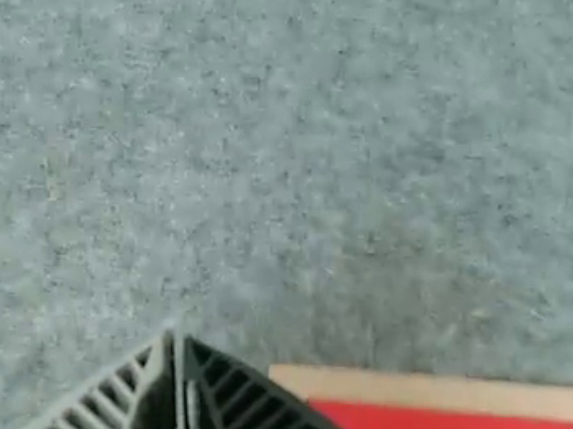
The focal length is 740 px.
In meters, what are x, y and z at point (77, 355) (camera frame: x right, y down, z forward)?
(-0.060, 0.041, 0.210)

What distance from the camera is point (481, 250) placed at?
0.816 feet

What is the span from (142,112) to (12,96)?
4.2cm

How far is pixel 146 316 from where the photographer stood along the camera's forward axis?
8.61 inches

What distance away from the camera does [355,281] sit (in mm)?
236

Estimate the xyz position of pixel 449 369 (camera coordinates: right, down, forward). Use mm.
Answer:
(50, 47, 228)

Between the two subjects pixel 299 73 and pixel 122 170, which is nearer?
pixel 122 170

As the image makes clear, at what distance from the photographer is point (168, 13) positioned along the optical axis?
0.27 m

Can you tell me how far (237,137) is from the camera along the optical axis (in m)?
0.25

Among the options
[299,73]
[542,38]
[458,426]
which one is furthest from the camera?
[542,38]

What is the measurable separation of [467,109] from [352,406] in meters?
0.12

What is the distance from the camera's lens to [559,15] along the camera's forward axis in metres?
0.30

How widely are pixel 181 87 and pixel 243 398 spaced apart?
0.539ft

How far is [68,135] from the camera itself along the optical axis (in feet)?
0.79

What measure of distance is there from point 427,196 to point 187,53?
0.10 metres

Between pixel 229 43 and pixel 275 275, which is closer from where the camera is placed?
pixel 275 275

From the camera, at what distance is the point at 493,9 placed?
0.30m
